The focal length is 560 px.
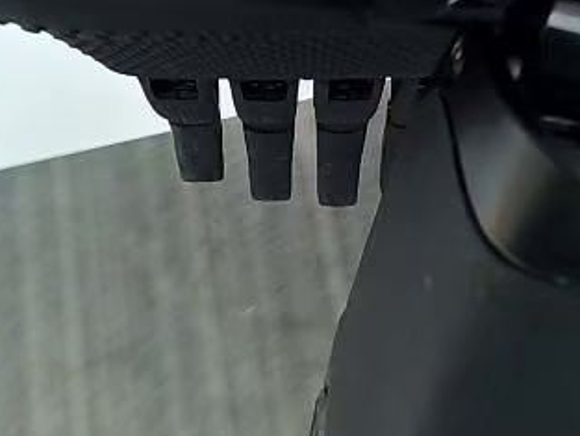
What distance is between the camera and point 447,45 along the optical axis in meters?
0.067

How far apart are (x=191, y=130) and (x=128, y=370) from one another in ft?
1.788

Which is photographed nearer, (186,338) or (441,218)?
(441,218)

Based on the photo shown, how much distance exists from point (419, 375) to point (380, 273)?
0.048ft

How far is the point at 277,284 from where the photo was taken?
24.17 inches

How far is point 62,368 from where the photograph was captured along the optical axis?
2.145 feet

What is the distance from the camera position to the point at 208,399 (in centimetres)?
61.2

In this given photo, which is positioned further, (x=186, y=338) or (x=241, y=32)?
(x=186, y=338)

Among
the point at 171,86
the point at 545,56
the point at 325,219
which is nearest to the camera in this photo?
the point at 545,56

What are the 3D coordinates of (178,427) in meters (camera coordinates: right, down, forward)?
(-0.117, 0.219, 0.615)

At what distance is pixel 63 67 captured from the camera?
53.0 cm

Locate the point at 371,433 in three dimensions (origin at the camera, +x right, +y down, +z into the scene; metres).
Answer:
(0.012, 0.032, 0.087)

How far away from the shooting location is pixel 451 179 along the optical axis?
0.214 ft

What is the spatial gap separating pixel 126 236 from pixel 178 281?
8.4 centimetres

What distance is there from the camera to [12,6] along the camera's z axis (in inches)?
2.41

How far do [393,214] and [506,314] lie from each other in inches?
0.78

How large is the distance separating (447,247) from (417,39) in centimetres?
2.6

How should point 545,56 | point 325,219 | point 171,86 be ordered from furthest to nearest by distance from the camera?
1. point 325,219
2. point 171,86
3. point 545,56

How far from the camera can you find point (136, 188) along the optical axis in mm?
667

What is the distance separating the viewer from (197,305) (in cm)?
63.0

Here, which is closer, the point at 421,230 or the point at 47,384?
the point at 421,230

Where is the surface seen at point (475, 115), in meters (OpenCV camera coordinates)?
(0.021, -0.012, 0.062)
